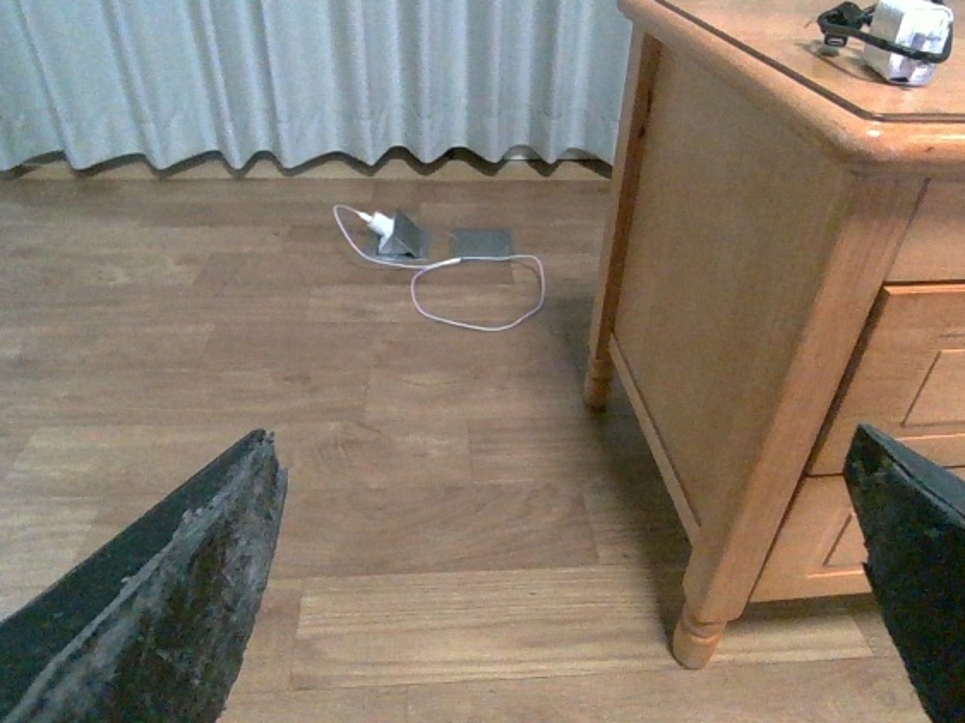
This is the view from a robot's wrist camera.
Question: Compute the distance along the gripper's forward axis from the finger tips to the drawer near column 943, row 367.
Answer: 10.8in

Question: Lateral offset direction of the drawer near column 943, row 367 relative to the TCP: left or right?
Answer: right

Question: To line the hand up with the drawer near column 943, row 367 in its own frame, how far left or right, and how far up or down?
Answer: right: 10.8in, then down: 6.6in

